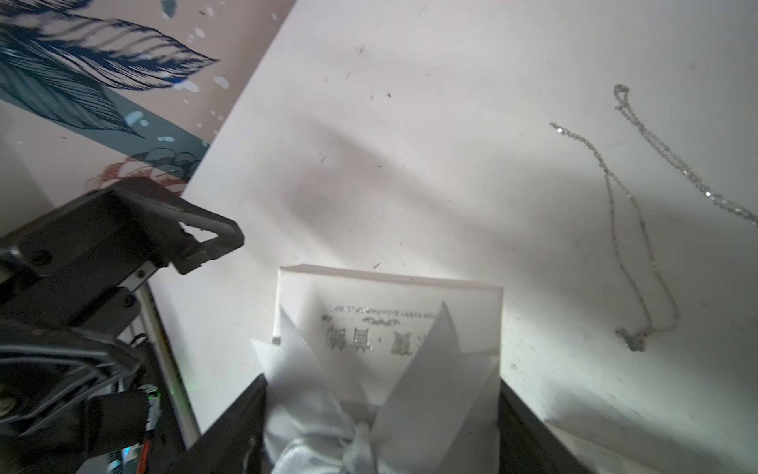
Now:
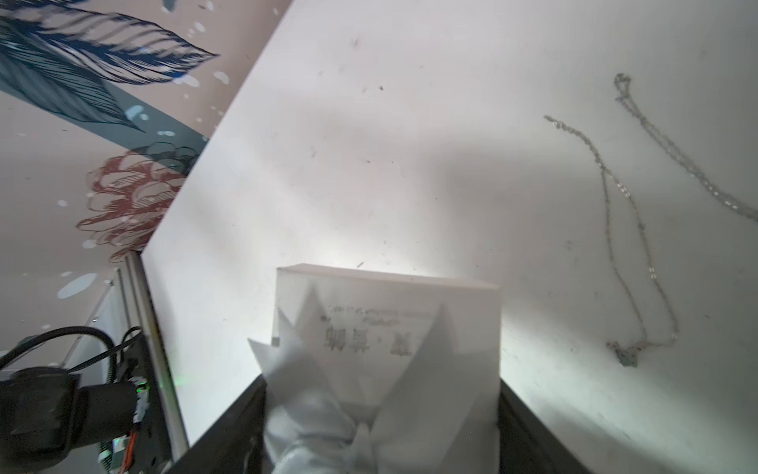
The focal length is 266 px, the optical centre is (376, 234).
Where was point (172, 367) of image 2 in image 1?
[182, 373]
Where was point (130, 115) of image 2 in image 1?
[130, 121]
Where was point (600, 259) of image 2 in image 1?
[606, 255]
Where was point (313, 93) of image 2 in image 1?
[319, 99]
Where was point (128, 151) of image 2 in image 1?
[127, 157]
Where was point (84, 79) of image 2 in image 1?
[84, 86]
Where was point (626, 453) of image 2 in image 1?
[637, 429]
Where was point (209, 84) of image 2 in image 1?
[208, 89]
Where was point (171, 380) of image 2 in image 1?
[182, 386]
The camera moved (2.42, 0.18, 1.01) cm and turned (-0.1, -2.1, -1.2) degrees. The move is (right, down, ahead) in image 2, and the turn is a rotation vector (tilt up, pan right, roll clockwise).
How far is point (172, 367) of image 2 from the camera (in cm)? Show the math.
In image 1: (182, 373)
Lens distortion: small, but non-square pixels can throw off triangulation
Depth: about 37.0 cm
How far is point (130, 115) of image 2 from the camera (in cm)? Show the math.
In image 1: (130, 121)
Lens distortion: small, but non-square pixels can throw off triangulation
Depth: about 46.3 cm
